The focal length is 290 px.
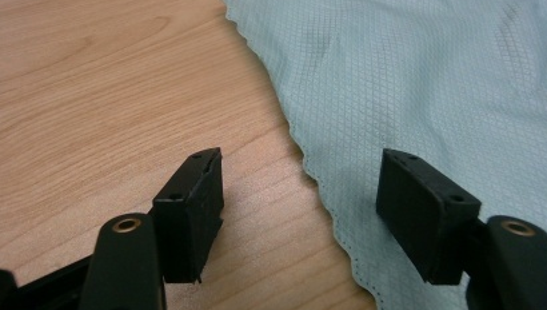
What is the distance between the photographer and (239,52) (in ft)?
0.484

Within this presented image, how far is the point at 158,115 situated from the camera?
0.127 meters

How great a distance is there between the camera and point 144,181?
111 millimetres

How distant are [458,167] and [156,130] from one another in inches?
4.83

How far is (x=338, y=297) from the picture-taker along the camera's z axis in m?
0.091

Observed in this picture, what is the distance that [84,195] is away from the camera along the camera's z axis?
0.108m

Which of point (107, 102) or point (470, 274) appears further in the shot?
point (107, 102)

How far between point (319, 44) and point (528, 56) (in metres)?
0.109

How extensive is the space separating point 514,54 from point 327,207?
0.439 feet

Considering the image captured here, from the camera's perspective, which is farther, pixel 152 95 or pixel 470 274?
pixel 152 95

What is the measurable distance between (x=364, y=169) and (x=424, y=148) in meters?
0.024

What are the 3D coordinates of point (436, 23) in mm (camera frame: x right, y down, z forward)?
(89, -72, 157)

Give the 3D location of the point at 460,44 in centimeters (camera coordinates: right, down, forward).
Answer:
(9.8, -5.8, 15.1)

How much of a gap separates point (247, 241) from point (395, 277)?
0.047m

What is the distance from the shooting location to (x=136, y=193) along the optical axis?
0.355ft

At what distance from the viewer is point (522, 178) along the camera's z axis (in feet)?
0.369

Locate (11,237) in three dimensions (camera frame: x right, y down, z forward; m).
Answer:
(-0.092, 0.029, 0.100)

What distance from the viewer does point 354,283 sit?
0.093 m

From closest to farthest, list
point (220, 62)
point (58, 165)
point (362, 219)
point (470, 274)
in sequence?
point (470, 274)
point (362, 219)
point (58, 165)
point (220, 62)

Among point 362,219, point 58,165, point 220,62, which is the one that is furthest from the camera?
point 220,62

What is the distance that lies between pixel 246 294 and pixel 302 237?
0.026 m

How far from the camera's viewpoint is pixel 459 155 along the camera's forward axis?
118mm

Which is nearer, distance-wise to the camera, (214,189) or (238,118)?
(214,189)
